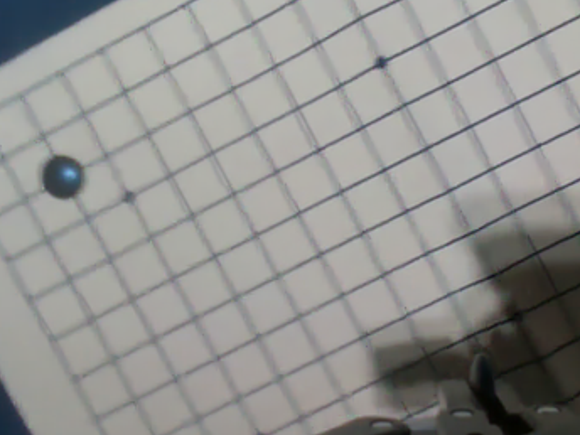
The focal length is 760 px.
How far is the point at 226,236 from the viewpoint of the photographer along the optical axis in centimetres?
37.9

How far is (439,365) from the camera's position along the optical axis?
0.367m

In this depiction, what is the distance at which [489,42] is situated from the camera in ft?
1.155

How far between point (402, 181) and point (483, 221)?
43 mm

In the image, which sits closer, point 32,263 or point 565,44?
point 565,44

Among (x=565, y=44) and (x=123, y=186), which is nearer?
(x=565, y=44)

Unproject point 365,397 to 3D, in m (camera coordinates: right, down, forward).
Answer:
(0.037, 0.089, 0.374)

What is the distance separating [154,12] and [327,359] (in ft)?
0.620

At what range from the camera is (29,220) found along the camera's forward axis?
39.4 centimetres

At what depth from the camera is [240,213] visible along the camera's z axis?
1.237 feet

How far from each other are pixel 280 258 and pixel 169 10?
131 millimetres

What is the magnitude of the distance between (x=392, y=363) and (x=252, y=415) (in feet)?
0.247

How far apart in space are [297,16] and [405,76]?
5.9 centimetres

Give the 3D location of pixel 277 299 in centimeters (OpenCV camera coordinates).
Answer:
(-0.6, 4.0, 37.8)

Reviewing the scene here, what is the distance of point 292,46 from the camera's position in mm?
367

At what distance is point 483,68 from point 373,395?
6.57 inches

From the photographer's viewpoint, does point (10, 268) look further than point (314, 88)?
Yes

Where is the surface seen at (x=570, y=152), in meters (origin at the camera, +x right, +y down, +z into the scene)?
(0.132, -0.031, 0.350)

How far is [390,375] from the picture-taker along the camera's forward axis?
14.63 inches

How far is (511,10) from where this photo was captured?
35.0 centimetres

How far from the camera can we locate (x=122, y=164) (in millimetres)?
384
